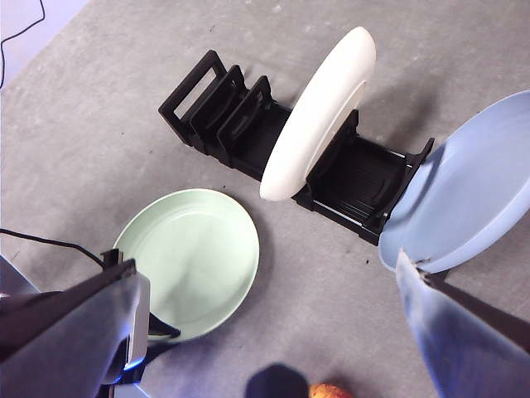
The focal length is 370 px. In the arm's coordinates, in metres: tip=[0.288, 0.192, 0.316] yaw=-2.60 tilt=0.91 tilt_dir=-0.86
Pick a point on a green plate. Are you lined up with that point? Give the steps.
Green plate: at (192, 240)
Going straight down, the gripper lands at: (328, 365)
Error right in the picture ~ -0.165 m
Error up in the picture ~ 0.149 m
Picture right, in the arm's axes = (cos(yaw), sin(yaw)) = (cos(-2.60), sin(-2.60)) = (-0.857, -0.516)
Picture up, in the arm's axes = (-sin(yaw), cos(yaw)) = (0.516, -0.857)
Move = error right * picture right + error up * picture up = -0.165 * (-0.857, -0.516) + 0.149 * (0.516, -0.857) = (0.218, -0.043) m
Goal = tip + move = (0.288, 0.192) + (0.218, -0.043) = (0.506, 0.149) m
Length of the move = sqrt(0.218**2 + (-0.043)**2) = 0.222 m
Lined up (within 0.02 m)? 0.222 >= 0.02, so no
